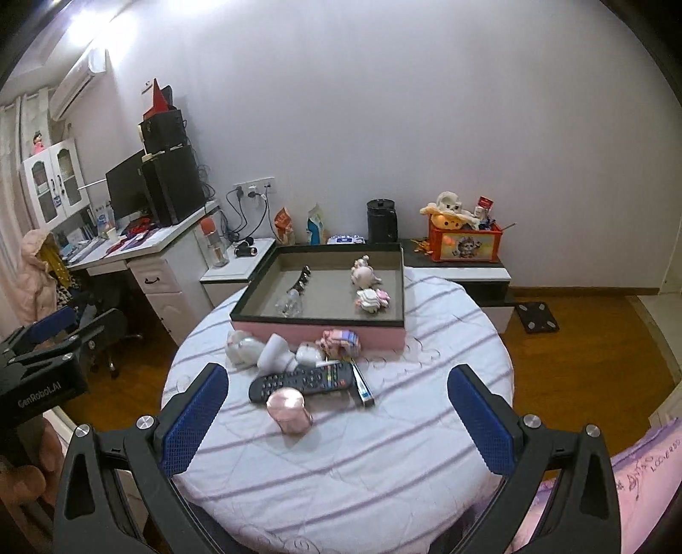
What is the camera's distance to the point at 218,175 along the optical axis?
4.160 feet

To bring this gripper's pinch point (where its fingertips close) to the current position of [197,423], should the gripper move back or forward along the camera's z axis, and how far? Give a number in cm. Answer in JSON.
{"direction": "back", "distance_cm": 5.2}

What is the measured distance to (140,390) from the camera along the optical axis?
3.914 ft

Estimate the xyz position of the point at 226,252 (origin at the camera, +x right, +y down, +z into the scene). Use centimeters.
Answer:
(-58.6, -21.0, 130.9)

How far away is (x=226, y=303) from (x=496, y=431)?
55.9 cm

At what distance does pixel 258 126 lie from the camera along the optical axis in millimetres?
1083

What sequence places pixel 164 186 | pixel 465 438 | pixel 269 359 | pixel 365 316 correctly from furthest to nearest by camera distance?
pixel 164 186, pixel 365 316, pixel 269 359, pixel 465 438

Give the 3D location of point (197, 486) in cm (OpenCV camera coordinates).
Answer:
(-17.7, 24.8, 23.1)

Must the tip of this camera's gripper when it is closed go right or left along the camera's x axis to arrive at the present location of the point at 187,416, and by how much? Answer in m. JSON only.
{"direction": "left", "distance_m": 0.051}

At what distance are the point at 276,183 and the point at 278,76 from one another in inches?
22.69

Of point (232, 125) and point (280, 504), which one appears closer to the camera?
point (280, 504)

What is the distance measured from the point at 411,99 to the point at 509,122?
493 millimetres

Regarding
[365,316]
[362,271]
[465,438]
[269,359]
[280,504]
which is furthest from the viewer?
[362,271]

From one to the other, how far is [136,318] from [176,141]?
1.42 metres

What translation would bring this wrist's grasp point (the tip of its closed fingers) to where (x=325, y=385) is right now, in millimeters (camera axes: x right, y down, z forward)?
(-15, 81, 191)

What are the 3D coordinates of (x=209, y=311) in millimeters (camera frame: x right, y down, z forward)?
(-682, 105, 1306)

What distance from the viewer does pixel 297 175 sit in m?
1.23

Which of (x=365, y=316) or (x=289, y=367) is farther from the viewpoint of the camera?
(x=365, y=316)

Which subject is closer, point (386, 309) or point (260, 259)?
point (386, 309)

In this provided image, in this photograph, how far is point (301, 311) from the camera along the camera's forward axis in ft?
1.58

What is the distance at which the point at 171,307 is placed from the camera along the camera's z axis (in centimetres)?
115.5

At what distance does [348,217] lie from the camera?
1.32 m

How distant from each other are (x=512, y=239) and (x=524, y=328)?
1.661 feet

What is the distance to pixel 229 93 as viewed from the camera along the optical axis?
968 mm

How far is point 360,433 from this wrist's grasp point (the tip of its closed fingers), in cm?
20.9

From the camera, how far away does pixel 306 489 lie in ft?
0.76

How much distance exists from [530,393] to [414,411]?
1054 mm
